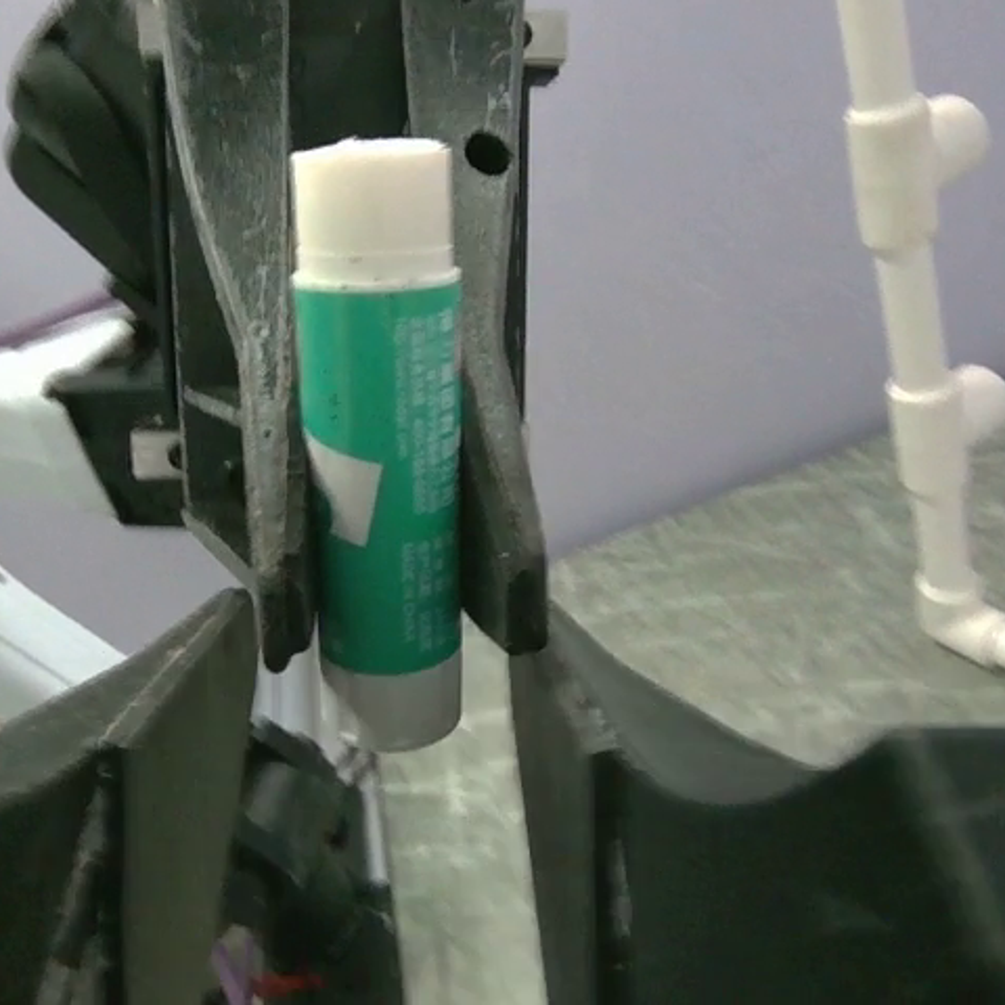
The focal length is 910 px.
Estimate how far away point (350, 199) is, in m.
0.10
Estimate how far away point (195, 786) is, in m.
0.11
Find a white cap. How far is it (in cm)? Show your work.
Location: (369, 183)
Edges: (295, 213), (450, 208)
Apparent span = √((450 − 295)² + (213 − 208)²) = 155 px
Real span ≈ 1.8 cm
Distance from the camera = focal length × real span ÷ apparent span = 910 × 1.8 ÷ 155 = 10.6 cm
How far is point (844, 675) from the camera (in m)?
0.57
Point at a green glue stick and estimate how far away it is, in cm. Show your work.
Location: (375, 281)
Edges: (368, 142), (404, 750)
Apparent span = √((404 − 368)² + (750 − 142)²) = 609 px
Real span ≈ 7.3 cm
Distance from the camera = focal length × real span ÷ apparent span = 910 × 7.3 ÷ 609 = 10.9 cm
